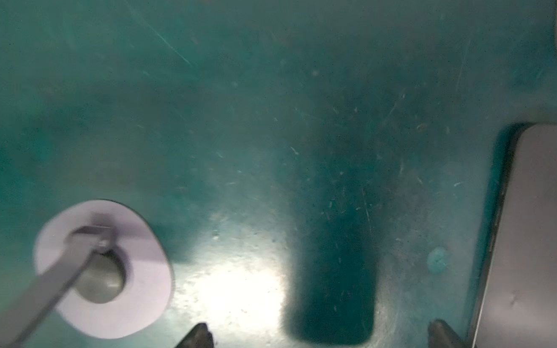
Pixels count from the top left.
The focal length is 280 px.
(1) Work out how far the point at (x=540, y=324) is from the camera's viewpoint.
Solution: The camera is 14.4 cm from the point at (x=540, y=324).
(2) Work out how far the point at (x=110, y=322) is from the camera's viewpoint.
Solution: The camera is 20.1 cm from the point at (x=110, y=322).
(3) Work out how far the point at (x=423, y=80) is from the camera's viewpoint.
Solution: The camera is 14.1 cm from the point at (x=423, y=80).
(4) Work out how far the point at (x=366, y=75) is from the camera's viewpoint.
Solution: The camera is 14.7 cm from the point at (x=366, y=75).
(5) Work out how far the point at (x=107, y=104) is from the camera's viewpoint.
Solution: The camera is 17.8 cm from the point at (x=107, y=104).
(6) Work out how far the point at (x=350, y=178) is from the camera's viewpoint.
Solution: The camera is 15.7 cm from the point at (x=350, y=178).
